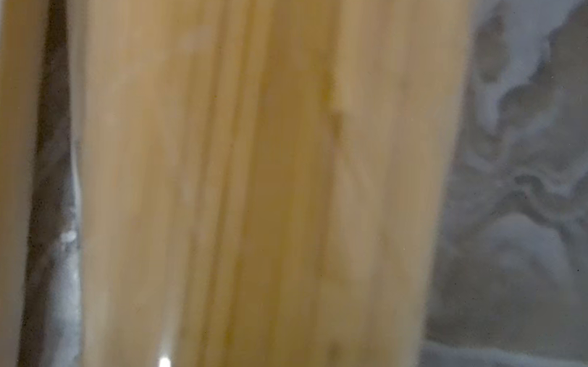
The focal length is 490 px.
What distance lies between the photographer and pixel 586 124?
3.83 inches

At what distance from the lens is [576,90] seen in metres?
0.096

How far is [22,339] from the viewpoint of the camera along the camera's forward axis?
0.108 m

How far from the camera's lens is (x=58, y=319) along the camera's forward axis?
107 millimetres

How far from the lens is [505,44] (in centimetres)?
9.3

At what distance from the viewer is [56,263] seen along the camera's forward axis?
103 mm

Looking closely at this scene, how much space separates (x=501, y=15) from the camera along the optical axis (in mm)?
92
